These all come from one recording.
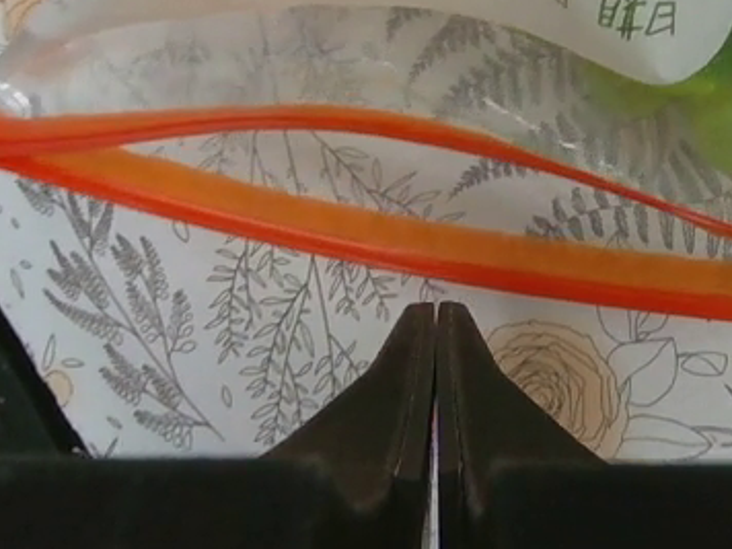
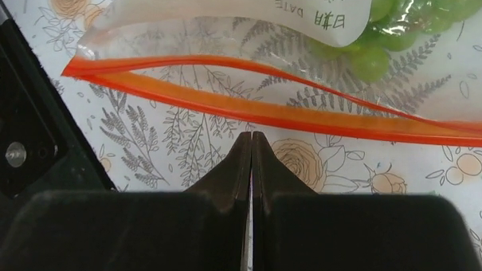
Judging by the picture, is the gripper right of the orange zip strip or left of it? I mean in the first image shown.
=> right
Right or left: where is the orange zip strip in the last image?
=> left
